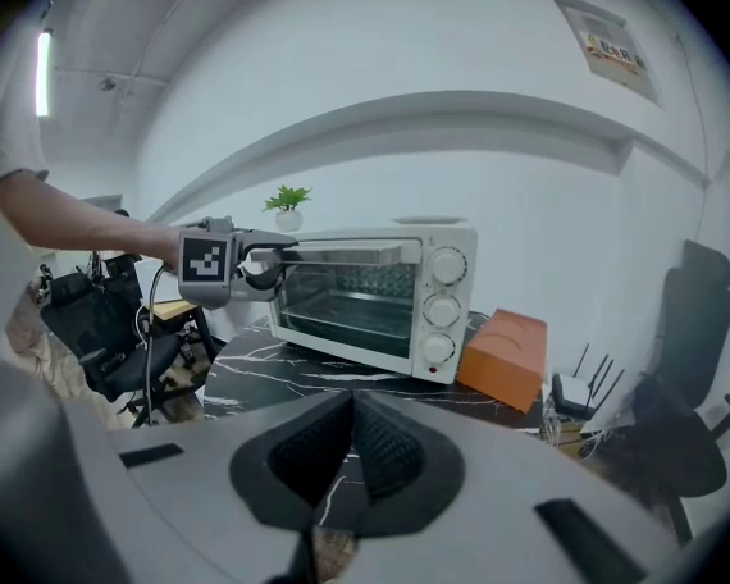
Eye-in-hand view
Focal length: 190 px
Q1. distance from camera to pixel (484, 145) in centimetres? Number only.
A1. 56.3

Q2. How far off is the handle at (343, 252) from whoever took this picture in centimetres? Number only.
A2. 25.3

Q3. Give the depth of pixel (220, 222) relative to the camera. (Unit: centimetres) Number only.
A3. 20.6

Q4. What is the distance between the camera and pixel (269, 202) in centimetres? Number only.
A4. 36.0

